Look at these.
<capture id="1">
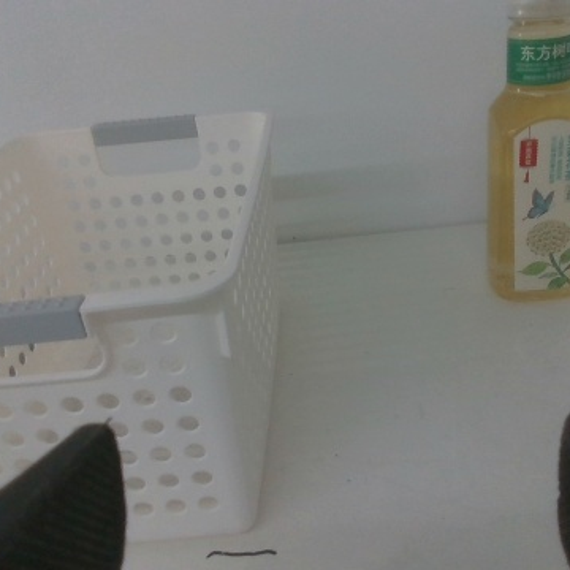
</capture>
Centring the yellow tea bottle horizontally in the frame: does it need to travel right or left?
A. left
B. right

A. left

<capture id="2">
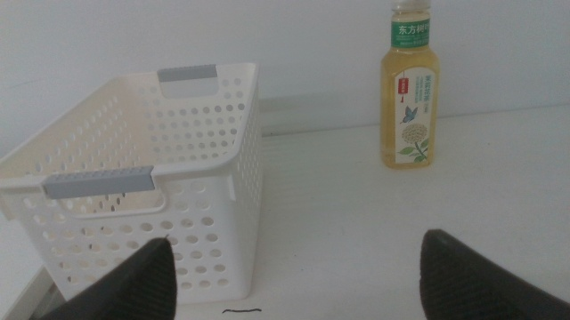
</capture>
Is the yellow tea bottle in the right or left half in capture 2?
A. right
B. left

A. right

